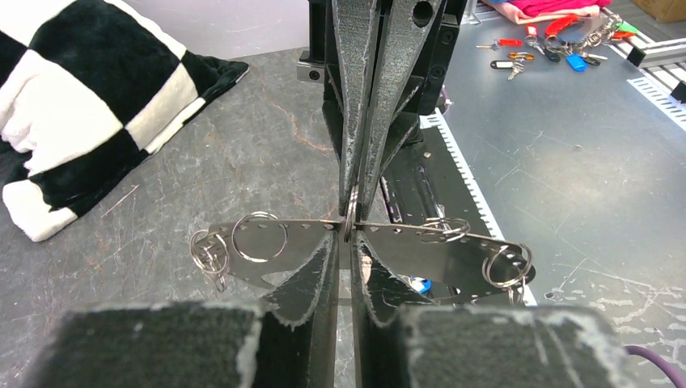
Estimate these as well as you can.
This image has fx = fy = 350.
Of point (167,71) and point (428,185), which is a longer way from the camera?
Point (167,71)
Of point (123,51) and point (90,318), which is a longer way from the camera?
Point (123,51)
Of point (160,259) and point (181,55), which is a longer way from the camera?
Point (181,55)
